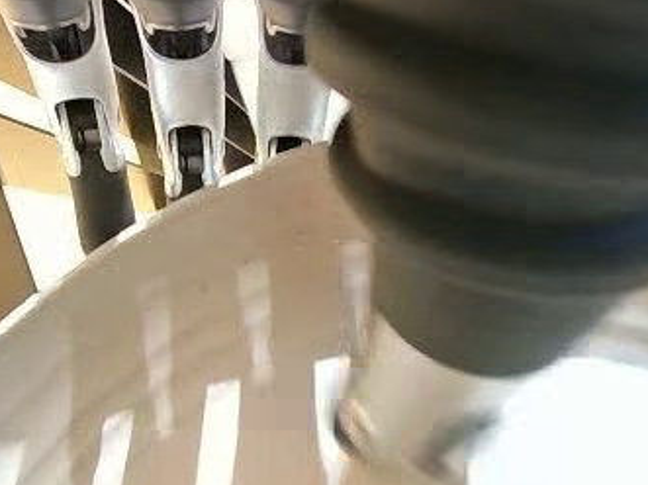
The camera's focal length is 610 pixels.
1. the depth at point 333,245?
About 11.8 centimetres.
2. From the camera's point of view, which is nearer: point 347,409 or point 598,59?
Point 598,59.
3. what is distance between point 357,274 and point 333,245
About 0.7 centimetres.
4. From the camera, how far is point 128,280?
About 10.6 centimetres.
5. Camera-to-point 357,274 range?
About 11.9 centimetres.
6. Find the real distance, not the image one, between point 202,474 and point 598,59.
About 9.4 centimetres.
